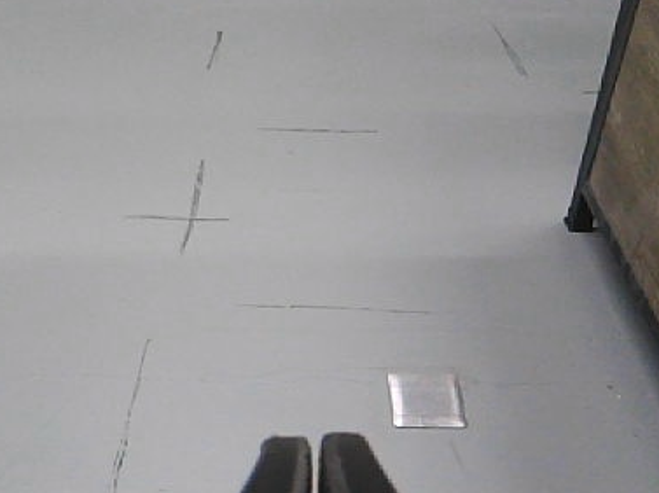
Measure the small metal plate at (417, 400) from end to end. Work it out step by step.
Actual size ≈ 11.4 cm
Opposite edges: (392, 400), (462, 400)
Size in the image = 462 − 392 = 70 px
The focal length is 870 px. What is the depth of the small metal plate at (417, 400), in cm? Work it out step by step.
Depth = focal length × actual size / size in the image = 870 × 11.4 / 70 = 141.7 cm
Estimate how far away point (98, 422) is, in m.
1.37
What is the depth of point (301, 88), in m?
2.36
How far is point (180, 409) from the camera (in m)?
1.39
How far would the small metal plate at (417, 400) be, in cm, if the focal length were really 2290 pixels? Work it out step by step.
Depth = focal length × actual size / size in the image = 2290 × 11.4 / 70 = 372.9 cm
